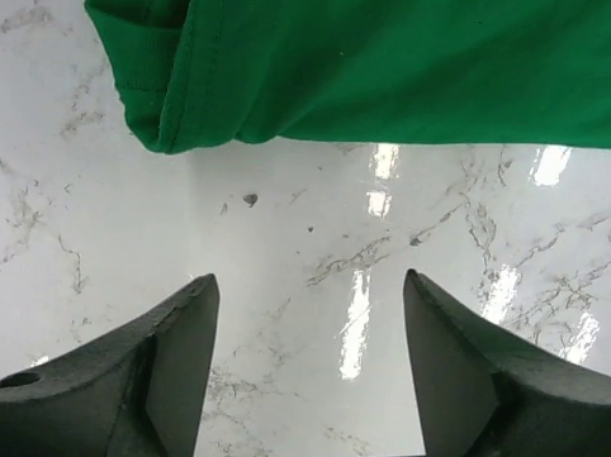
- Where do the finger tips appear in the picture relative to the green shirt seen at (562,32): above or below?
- below
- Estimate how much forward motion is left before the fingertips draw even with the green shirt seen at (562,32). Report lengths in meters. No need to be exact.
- 0.07m
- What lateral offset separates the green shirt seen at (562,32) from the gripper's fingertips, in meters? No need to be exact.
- right 0.08m
